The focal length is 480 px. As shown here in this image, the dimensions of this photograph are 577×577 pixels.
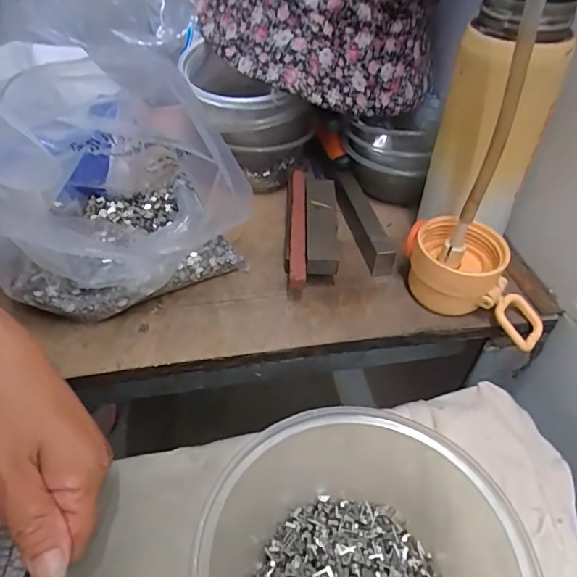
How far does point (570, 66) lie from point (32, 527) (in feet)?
1.258

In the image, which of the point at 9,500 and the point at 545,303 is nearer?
the point at 9,500

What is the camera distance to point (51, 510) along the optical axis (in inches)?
8.66

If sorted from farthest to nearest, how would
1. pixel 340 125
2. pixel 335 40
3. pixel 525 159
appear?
1. pixel 340 125
2. pixel 335 40
3. pixel 525 159

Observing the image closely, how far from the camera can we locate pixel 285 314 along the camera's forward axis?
0.357 metres

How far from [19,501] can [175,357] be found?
0.127 metres

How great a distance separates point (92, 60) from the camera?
38.3 centimetres

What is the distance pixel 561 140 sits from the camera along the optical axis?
1.097ft

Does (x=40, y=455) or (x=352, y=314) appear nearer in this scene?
(x=40, y=455)

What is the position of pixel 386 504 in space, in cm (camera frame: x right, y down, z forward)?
(5.6, 12.3, 27.6)

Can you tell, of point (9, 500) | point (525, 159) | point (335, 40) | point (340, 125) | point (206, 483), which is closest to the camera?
point (9, 500)

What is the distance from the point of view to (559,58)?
28.3 centimetres

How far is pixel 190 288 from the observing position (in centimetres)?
37.2

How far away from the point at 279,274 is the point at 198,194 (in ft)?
0.293

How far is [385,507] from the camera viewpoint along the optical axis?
0.276 metres

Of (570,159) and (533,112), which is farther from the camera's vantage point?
(570,159)

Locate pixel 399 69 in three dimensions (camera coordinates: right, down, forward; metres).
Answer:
(0.096, -0.189, 0.417)

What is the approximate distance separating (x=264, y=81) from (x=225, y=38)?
0.061 metres

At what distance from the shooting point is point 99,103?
372mm

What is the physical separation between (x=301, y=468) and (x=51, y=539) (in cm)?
13.2

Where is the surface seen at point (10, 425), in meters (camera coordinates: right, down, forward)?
(-0.126, 0.062, 0.220)

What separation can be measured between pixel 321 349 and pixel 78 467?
0.174 metres

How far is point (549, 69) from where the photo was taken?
0.279 meters
